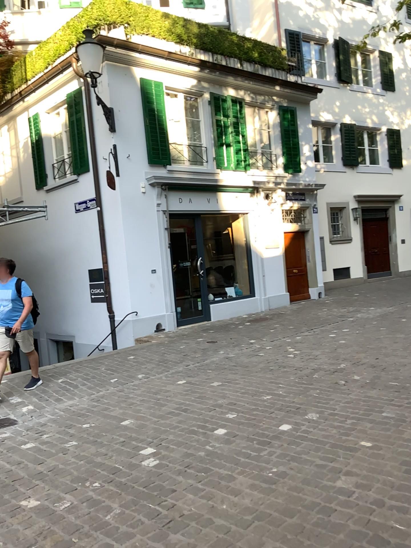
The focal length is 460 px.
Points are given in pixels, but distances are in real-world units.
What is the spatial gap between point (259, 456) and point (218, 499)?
1.93ft

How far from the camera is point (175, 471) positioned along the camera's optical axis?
300cm

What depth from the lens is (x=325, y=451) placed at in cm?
302

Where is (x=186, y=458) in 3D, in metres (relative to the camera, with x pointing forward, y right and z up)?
(3.19, -0.13, -1.33)

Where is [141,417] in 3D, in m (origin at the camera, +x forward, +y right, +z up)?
(4.28, -0.59, -1.40)

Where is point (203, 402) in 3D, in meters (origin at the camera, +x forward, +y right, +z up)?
(4.55, -0.01, -1.34)

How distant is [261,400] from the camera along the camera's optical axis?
14.2 ft

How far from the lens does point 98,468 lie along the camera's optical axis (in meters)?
3.15

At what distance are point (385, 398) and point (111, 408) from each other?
266 centimetres

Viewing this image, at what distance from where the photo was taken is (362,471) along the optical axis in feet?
8.88

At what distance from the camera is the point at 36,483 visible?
2990 mm

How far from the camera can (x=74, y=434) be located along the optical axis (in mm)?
3967

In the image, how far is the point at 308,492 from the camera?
253cm

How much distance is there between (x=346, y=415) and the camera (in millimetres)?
3646

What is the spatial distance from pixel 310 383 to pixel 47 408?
2.85m
